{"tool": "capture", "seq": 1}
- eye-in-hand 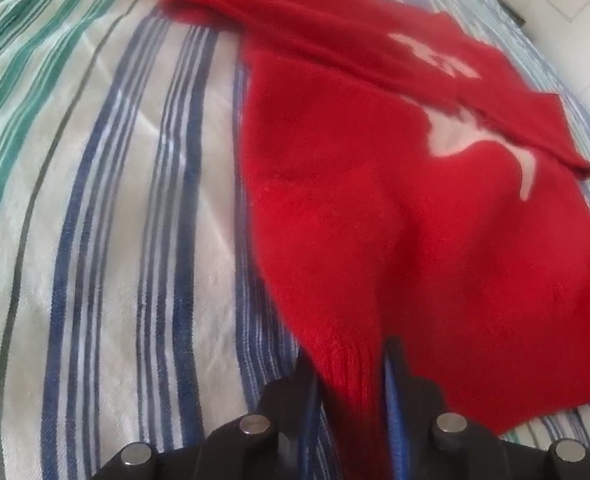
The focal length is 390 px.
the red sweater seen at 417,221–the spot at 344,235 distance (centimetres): 5
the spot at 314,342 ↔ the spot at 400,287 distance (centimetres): 5
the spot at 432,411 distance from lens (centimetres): 8
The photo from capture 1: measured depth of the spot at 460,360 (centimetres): 14
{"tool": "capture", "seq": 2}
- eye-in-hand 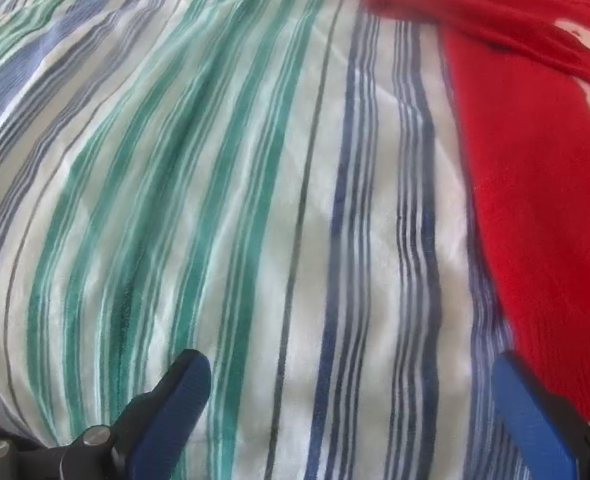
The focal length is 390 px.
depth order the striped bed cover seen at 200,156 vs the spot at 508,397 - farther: striped bed cover seen at 200,156
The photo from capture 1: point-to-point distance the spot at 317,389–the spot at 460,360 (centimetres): 8
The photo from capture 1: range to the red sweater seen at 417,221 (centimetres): 18
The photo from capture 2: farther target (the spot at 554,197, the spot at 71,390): spot at 554,197
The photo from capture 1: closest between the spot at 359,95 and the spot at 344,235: spot at 344,235
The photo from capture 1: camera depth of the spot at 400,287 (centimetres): 15
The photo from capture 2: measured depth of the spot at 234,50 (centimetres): 20
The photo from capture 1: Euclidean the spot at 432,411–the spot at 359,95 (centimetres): 19
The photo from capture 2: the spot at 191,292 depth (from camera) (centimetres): 14
